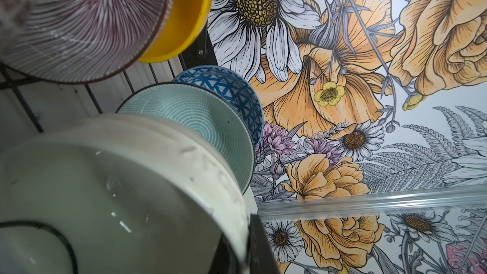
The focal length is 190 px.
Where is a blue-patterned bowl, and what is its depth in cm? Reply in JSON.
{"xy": [219, 79], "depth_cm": 22.1}
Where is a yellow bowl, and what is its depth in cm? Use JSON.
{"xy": [198, 3], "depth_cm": 14.4}
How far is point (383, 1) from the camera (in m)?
0.346
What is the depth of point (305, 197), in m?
0.602
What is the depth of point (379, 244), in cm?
48.4
